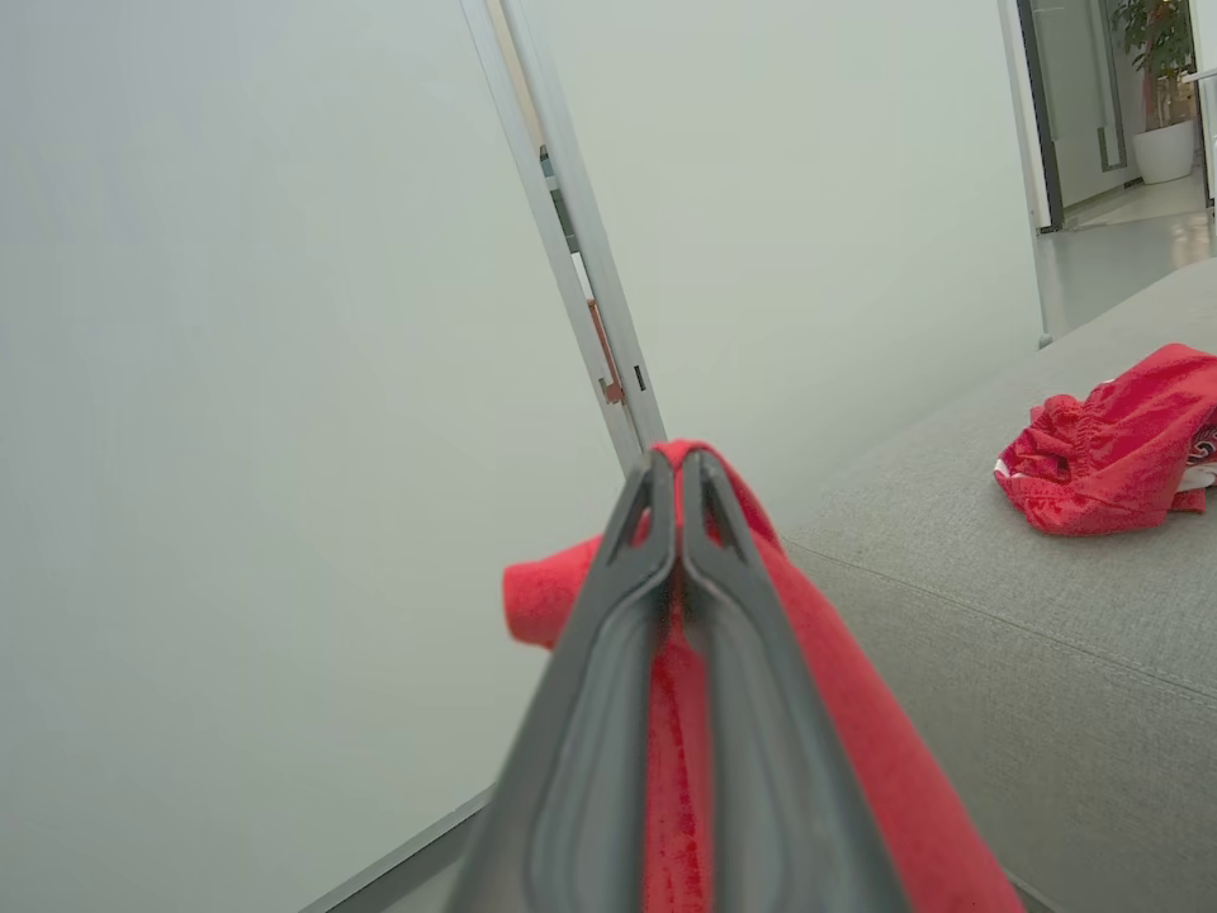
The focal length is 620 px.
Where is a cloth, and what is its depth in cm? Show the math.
Pixel: (1117, 458)
Edges: (1113, 380), (1170, 510)
Span in pixels = sqrt((1170 - 1113)**2 + (510 - 380)**2) = 142 px
Physical span ~ 9.7 cm
Depth = focal length * physical span / span in pixels = 620 * 9.7 / 142 = 42.4 cm
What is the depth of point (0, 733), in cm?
53.1
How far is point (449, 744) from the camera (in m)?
0.749
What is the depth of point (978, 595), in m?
0.451
